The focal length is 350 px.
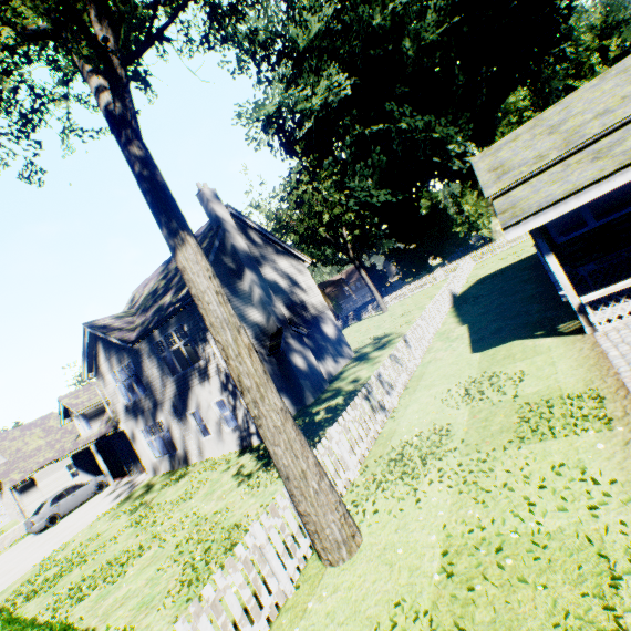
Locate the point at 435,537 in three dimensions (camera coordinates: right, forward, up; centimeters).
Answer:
(182, 557, -339)

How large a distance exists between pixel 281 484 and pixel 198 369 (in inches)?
301

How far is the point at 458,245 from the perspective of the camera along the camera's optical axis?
64.6 metres

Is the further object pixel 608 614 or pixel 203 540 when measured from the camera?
pixel 203 540

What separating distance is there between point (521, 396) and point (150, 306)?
1752 centimetres

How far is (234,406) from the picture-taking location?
15648 millimetres

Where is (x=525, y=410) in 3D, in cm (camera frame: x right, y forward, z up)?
(435, 760, -197)

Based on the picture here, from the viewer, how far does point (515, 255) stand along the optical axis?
96.2 feet

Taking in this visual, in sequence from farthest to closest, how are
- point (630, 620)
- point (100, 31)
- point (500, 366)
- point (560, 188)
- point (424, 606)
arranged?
point (500, 366)
point (560, 188)
point (100, 31)
point (424, 606)
point (630, 620)

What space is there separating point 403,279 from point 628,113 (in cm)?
4777

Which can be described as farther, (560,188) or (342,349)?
(342,349)

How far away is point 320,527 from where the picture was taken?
6033 mm

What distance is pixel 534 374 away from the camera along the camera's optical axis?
8.84 m

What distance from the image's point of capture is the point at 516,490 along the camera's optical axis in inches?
222

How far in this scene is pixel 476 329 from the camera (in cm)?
1501

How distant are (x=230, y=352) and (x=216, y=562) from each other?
5.32 metres

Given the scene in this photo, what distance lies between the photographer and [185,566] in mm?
8540

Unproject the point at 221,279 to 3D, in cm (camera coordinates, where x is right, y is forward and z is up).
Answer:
(-460, 1706, 176)

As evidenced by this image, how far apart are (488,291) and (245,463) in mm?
16305

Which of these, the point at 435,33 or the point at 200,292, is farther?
the point at 435,33

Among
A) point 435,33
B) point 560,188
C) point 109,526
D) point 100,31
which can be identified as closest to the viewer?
point 100,31

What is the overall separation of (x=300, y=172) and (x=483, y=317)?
33.2 m

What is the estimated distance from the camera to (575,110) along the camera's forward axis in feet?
44.4
